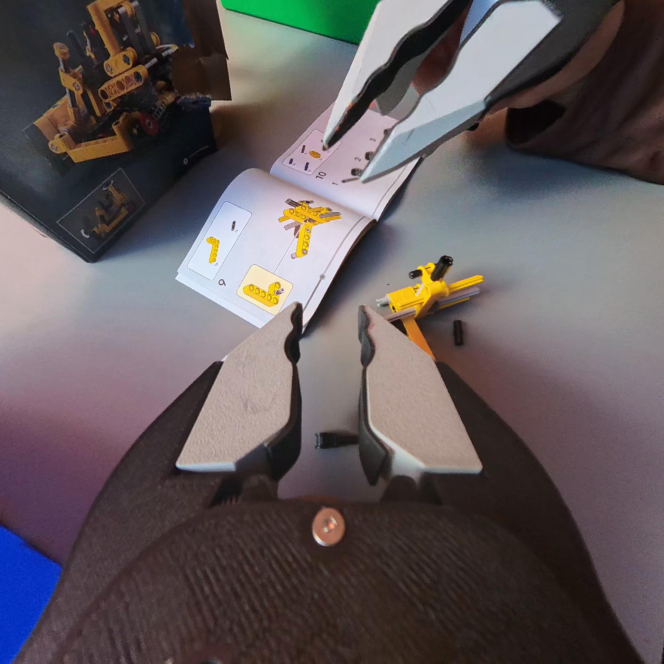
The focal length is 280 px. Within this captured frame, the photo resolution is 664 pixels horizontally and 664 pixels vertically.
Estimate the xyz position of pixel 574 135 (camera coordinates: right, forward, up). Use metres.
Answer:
(0.190, 0.218, 0.154)

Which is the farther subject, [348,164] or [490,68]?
[348,164]

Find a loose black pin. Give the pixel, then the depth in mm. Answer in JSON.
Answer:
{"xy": [332, 439], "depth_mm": 155}

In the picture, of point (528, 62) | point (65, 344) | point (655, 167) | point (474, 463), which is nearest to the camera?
point (474, 463)

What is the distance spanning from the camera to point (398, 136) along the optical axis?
5.46 inches

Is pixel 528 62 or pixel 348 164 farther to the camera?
pixel 348 164

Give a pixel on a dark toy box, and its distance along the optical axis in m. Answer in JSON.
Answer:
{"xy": [100, 118], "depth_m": 0.161}

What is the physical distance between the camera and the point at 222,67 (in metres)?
0.235

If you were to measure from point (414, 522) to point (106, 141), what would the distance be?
244 mm

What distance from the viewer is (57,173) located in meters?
0.155

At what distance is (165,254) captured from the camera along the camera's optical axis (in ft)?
0.672

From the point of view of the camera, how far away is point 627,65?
18.3 centimetres

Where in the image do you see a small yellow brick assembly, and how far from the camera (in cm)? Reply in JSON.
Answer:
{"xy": [427, 294], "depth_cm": 15.5}

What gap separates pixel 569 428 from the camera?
0.161 m

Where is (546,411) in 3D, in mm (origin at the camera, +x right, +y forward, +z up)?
(127, 165, -47)

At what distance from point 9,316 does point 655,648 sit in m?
0.396

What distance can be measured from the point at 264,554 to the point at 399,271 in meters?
0.184

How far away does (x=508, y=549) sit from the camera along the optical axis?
0.157 ft

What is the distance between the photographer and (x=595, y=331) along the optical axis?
184 millimetres

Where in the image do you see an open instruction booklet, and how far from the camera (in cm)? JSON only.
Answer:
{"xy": [266, 244], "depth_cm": 18.5}

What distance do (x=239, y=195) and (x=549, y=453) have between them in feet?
0.816
